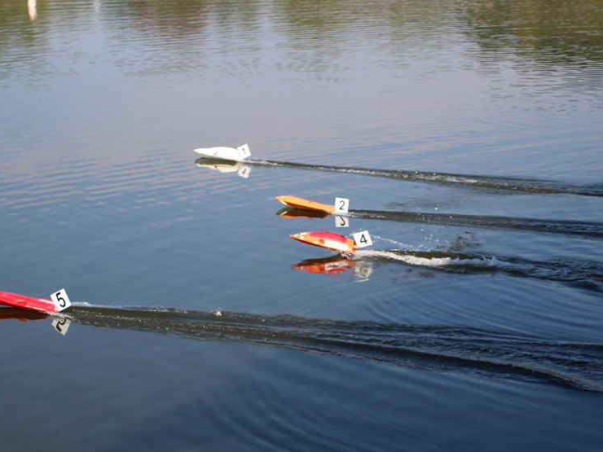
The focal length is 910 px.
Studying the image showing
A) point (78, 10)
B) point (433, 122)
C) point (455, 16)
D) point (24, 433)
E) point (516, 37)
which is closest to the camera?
point (24, 433)

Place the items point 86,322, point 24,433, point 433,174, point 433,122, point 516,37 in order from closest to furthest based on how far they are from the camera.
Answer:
1. point 24,433
2. point 86,322
3. point 433,174
4. point 433,122
5. point 516,37

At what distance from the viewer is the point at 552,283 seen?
42.0 feet

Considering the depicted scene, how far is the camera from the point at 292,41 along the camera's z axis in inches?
1698

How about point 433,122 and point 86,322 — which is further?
point 433,122

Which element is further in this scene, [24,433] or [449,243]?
[449,243]

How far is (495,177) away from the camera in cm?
1865

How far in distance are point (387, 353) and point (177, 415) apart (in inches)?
103

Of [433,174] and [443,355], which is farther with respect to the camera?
[433,174]

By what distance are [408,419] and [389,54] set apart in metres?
29.9

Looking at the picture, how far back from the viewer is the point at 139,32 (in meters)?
49.3

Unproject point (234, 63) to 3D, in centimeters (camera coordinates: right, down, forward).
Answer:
(-274, -661, 3704)

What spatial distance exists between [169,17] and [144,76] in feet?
68.1

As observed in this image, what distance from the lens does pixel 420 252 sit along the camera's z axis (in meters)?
14.6

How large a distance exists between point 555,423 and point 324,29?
3997 cm

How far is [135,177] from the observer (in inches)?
810

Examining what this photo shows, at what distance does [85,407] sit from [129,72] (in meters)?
26.7

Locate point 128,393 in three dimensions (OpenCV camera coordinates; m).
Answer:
(-2.05, 1.98, 10.76)

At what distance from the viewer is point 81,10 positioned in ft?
200

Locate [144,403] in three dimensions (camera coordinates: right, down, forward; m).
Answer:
(-1.80, 2.04, 10.47)

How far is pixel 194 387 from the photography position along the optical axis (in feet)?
35.2

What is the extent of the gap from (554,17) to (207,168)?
31216mm

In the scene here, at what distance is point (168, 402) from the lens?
10.4 metres
